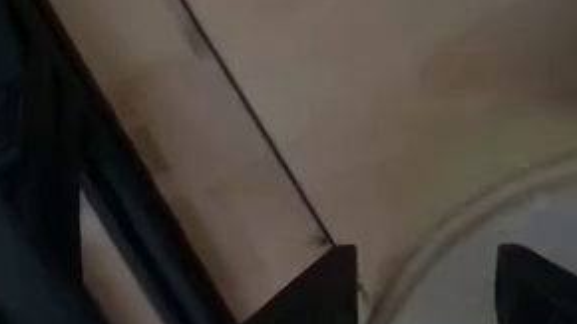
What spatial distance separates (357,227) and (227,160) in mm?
74

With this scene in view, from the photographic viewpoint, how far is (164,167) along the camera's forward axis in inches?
11.33

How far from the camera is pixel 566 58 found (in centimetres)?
20.4

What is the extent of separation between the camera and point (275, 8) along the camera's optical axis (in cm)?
21.7

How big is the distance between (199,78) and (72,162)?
6.2cm

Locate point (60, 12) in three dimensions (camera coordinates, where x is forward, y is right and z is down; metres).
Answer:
(0.278, -0.092, -0.061)

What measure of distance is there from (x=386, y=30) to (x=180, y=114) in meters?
0.105

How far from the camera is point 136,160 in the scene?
283 mm

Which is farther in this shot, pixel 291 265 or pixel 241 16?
pixel 291 265

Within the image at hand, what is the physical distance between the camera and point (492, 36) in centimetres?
20.7

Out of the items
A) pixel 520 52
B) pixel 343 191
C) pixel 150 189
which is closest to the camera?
pixel 520 52

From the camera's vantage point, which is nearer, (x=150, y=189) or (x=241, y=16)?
(x=241, y=16)

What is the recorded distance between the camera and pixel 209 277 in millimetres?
296

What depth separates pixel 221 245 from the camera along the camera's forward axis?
0.293 meters

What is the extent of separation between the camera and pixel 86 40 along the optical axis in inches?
10.99

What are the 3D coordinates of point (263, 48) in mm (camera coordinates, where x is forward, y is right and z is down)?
(222, -8, -38)

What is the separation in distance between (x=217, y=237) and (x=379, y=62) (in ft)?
0.389

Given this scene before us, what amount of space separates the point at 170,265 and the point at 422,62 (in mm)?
137

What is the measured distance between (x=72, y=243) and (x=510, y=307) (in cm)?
17.0

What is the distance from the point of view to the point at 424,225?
228 millimetres

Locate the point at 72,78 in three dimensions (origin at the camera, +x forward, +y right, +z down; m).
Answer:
(0.263, -0.082, -0.032)

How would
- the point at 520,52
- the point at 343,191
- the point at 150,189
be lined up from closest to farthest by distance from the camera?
the point at 520,52, the point at 343,191, the point at 150,189

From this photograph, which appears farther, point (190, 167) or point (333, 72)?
point (190, 167)
